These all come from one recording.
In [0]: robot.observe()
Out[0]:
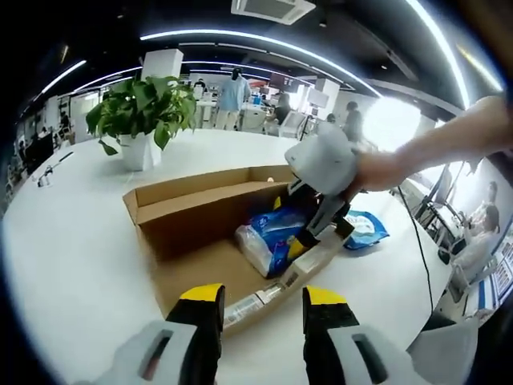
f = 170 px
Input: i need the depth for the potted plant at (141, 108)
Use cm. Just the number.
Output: 24.5
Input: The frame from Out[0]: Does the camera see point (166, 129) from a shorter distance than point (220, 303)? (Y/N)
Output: N
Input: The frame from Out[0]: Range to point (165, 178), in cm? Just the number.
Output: 40.9
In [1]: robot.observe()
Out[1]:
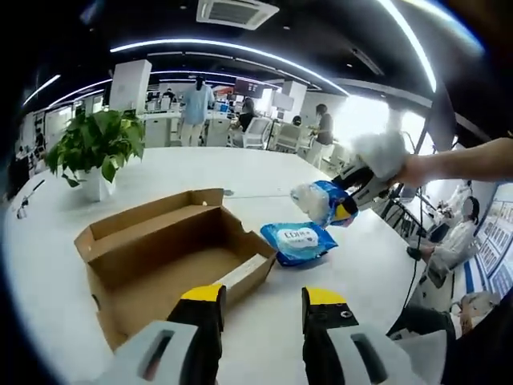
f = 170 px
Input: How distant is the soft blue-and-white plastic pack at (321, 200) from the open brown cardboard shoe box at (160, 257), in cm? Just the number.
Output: 30.9
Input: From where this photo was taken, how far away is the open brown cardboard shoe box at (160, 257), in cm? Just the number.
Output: 26.9
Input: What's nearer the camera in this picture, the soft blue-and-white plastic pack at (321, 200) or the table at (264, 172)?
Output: soft blue-and-white plastic pack
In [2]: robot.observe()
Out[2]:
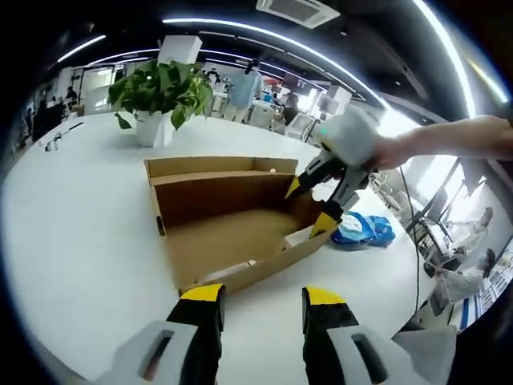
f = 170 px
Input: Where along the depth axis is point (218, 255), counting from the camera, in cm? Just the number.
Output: 25.5
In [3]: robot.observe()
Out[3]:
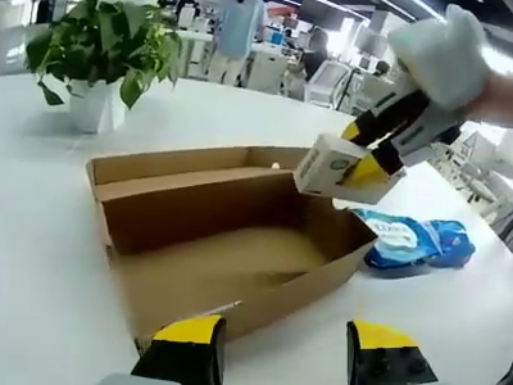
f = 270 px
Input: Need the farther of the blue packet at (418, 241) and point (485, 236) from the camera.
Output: point (485, 236)
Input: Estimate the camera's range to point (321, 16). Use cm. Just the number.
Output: 265.4
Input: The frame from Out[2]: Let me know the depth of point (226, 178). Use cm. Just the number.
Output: 27.1
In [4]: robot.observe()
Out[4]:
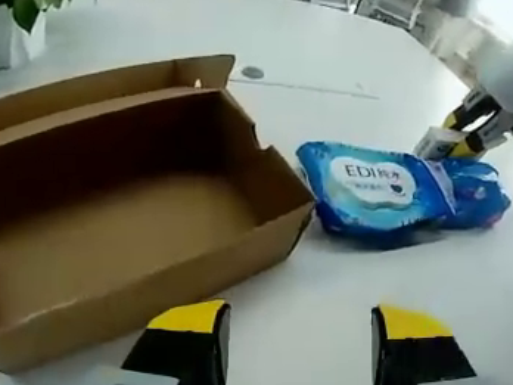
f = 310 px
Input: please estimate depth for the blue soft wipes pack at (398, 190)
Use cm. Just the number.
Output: 32.4
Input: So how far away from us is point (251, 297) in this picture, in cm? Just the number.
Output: 26.2
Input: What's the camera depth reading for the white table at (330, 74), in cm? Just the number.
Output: 56.3
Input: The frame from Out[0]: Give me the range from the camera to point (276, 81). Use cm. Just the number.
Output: 240.8
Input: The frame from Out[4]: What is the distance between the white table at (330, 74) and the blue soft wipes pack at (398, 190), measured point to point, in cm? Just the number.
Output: 33.2
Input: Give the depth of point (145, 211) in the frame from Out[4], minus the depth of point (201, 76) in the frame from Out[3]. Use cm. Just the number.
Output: -293.4
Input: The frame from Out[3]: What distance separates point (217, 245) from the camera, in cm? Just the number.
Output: 35.7
